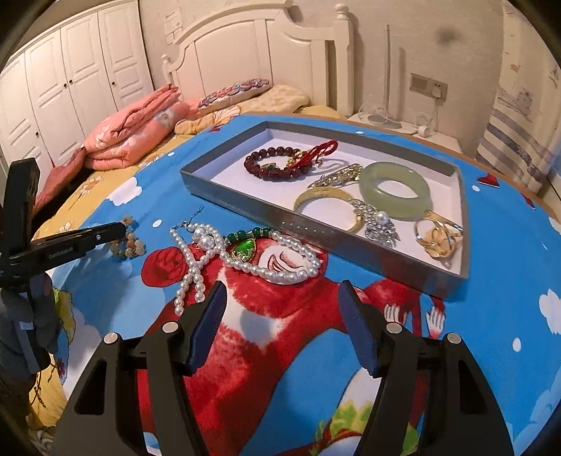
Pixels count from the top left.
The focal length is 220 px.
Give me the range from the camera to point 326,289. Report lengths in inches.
5.7 inches.
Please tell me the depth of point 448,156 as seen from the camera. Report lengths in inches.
9.9 inches.
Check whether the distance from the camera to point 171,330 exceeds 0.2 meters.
Nope.
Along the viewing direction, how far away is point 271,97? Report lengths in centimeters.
83.8 centimeters.
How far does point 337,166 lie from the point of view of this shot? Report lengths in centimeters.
25.1 centimeters.
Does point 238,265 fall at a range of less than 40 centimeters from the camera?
Yep.
